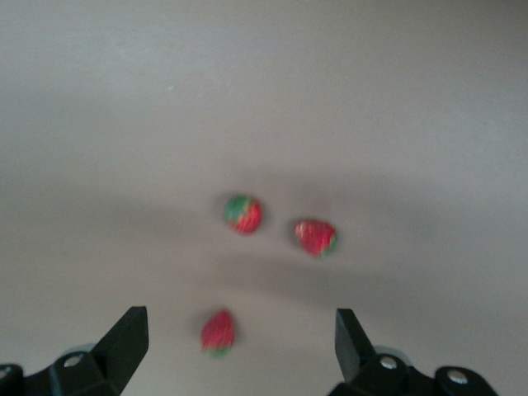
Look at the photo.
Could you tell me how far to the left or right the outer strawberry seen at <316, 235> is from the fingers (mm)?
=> Right: 53 mm.
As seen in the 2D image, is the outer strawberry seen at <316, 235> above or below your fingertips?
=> Above.
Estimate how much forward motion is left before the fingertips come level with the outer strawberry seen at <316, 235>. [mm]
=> Roughly 102 mm.
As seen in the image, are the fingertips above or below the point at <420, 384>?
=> Above.
